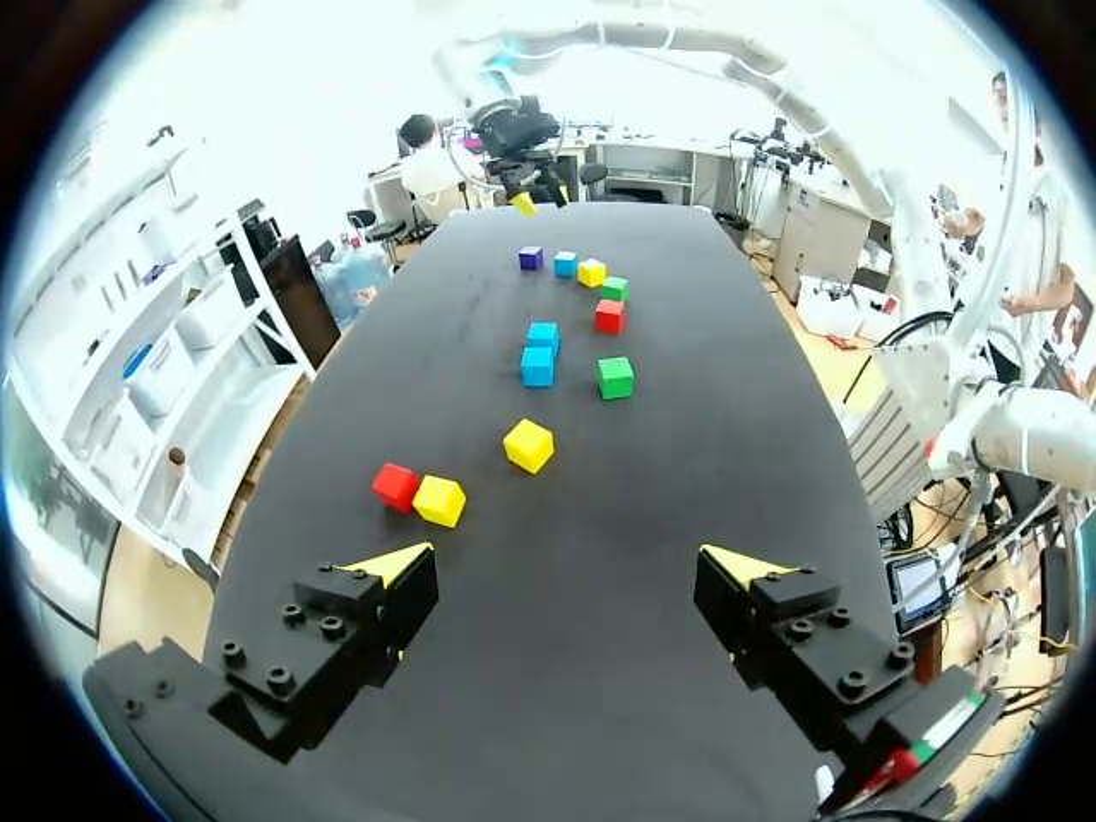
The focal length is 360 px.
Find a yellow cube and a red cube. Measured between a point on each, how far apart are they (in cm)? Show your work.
Yellow cube: at (531, 446), depth ≈ 30.4 cm
Red cube: at (398, 483), depth ≈ 28.5 cm
Offset in the image plane ≈ 12.0 cm
Depth offset = 30.4 - 28.5 = 1.9 cm
Distance = √(offset in the image plane² + depth offset²) = √(12.0² + 1.9²) = 12.1 cm
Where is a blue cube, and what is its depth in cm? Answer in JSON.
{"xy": [538, 360], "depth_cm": 37.3}
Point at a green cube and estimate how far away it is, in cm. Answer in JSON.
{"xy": [613, 372], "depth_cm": 35.5}
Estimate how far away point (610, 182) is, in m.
2.416
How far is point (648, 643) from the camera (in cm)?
21.6
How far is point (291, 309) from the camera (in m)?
1.385
